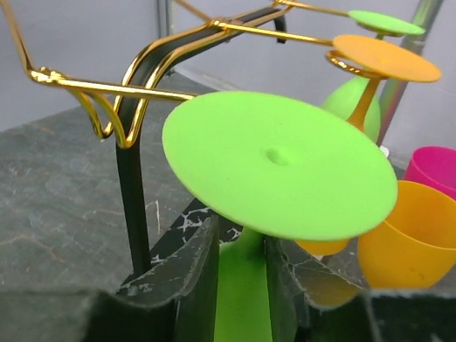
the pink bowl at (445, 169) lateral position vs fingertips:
Right by 22.6 centimetres
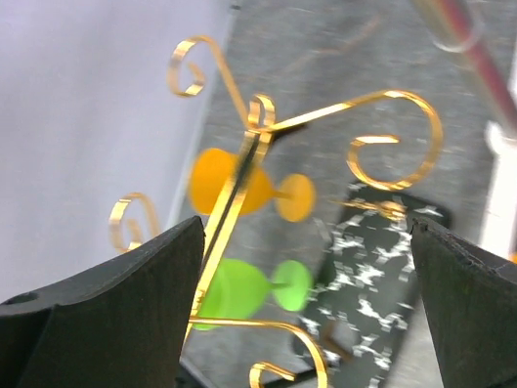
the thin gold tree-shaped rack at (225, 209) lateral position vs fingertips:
Left by 6.0 centimetres
